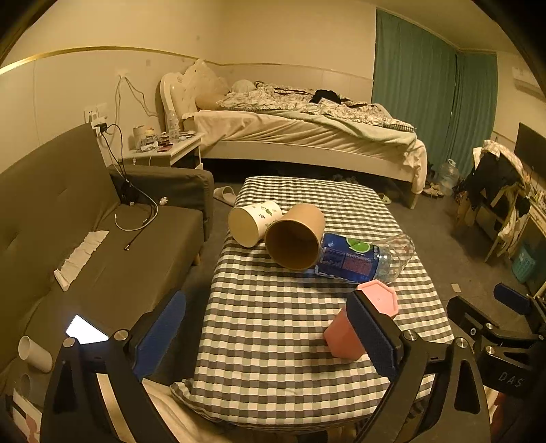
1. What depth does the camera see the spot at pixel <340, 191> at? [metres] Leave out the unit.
0.56
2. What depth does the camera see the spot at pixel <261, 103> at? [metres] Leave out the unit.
1.35
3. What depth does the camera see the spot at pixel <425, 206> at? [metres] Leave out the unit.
1.63
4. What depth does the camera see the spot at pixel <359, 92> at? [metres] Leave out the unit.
2.18
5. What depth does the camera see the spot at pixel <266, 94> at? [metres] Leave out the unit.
1.47
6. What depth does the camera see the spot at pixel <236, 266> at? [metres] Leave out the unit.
0.33
